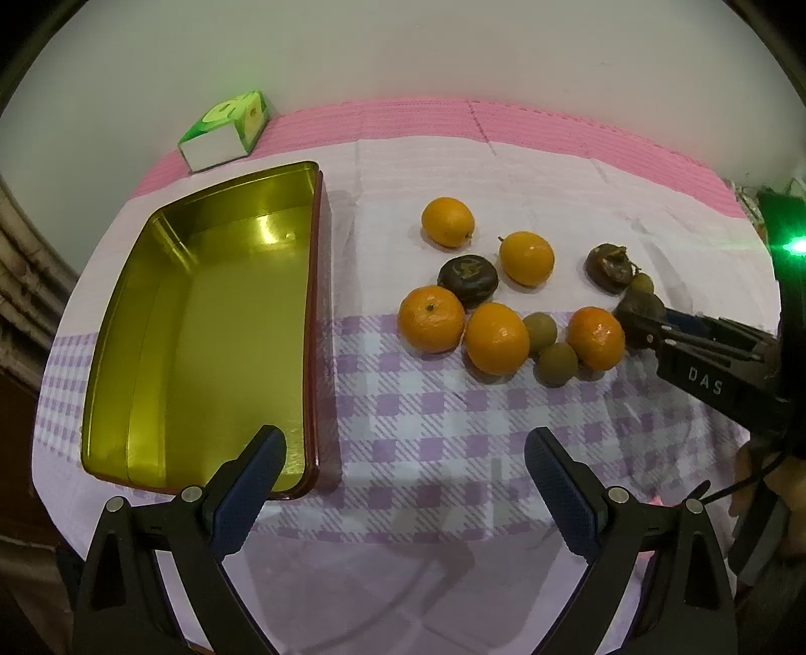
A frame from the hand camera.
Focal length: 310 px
Of the orange at 496,337 and the small greenish-brown fruit at 558,365, the narrower object in reality is the small greenish-brown fruit.
Given the location of the dark round fruit at 468,276, the move that brings the orange at 496,337 there in camera terms is 0.9 cm to the left, 3.8 cm up and 2.8 cm forward.
For the orange at 496,337 to end up where the small greenish-brown fruit at 558,365 is, the camera-frame move is 4.1 cm to the right, 1.6 cm down and 0.6 cm forward.
